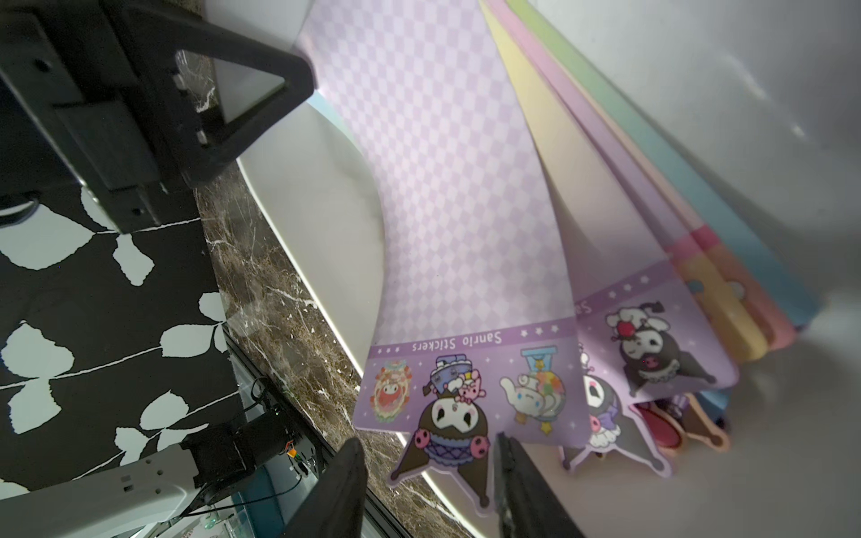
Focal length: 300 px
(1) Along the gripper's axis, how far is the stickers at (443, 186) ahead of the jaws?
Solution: Still 0.091 metres.
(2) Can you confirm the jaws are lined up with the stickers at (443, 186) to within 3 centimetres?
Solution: nope
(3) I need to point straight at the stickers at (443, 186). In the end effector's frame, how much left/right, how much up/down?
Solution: The gripper should go 0.007 metres to the right and 0.058 metres up.
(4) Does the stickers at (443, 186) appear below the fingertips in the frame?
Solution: Nope.
